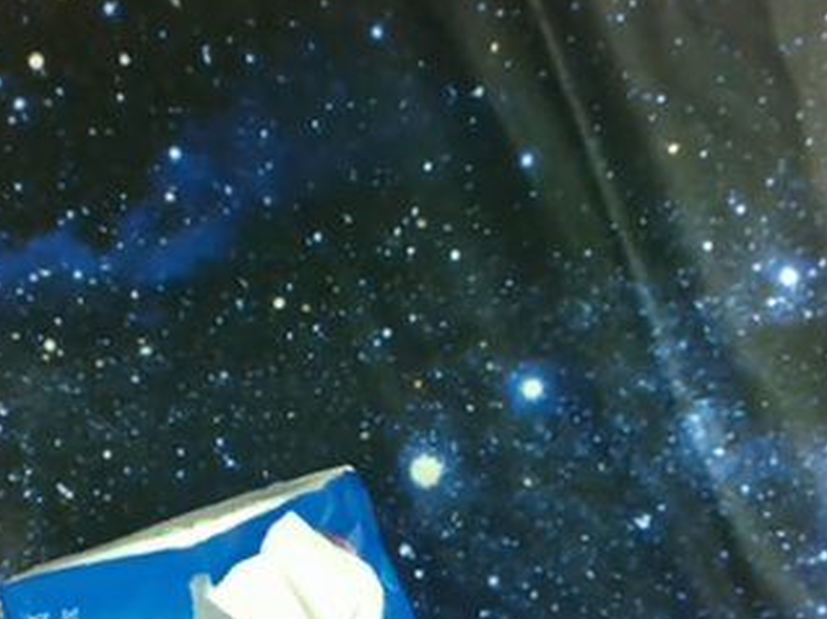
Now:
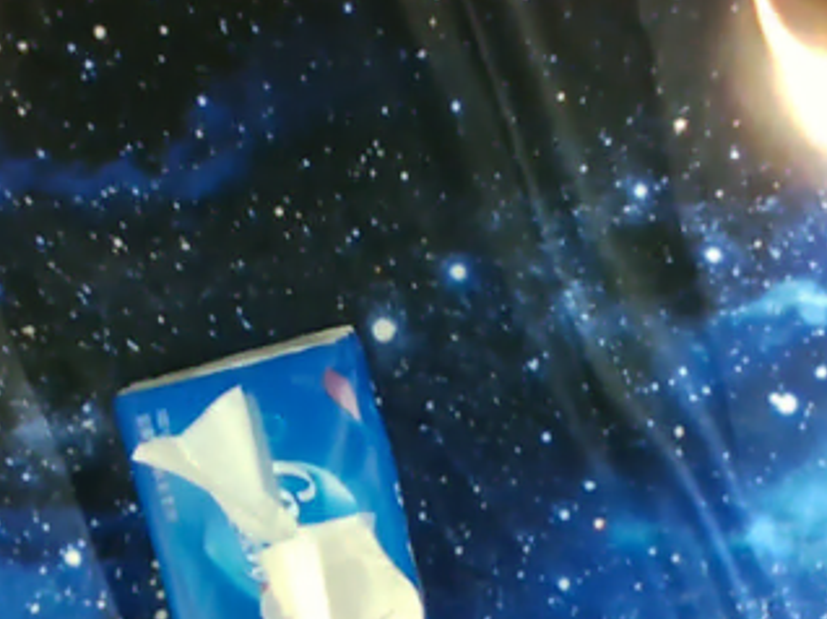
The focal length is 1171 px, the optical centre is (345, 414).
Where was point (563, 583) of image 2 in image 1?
out of view
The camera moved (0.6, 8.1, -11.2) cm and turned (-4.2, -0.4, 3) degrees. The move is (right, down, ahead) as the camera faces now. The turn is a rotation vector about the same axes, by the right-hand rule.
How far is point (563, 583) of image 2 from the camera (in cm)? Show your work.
Same point in image 1: out of view, so can't triangulate
Depth by eye: about 44.8 cm
